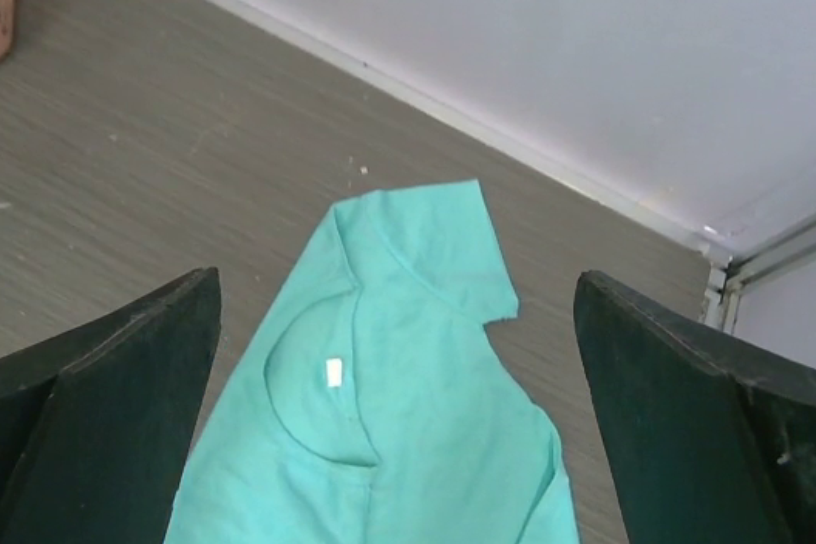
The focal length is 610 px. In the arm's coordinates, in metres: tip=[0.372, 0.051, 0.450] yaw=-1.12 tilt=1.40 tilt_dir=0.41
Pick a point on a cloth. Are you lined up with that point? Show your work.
Cloth: pixel (373, 441)
Spot straight below the gripper: (305, 473)
Offset right in the image ≈ 0.058 m
Offset up in the image ≈ 0.028 m
Image right, in the arm's axes = (cos(yaw), sin(yaw)) = (cos(-1.12), sin(-1.12)) = (0.436, -0.900)
Image up, in the arm's axes = (-sin(yaw), cos(yaw)) = (0.900, 0.436)
Move = offset right × image right + offset up × image up = 0.058 × (0.436, -0.900) + 0.028 × (0.900, 0.436) = (0.050, -0.040) m
Target = tip + move = (0.372, 0.051) + (0.050, -0.040) = (0.422, 0.011) m
Distance to move = √(0.050² + (-0.040)²) = 0.064 m
Lined up (within 0.02 m)? 0.064 ≥ 0.02, so no
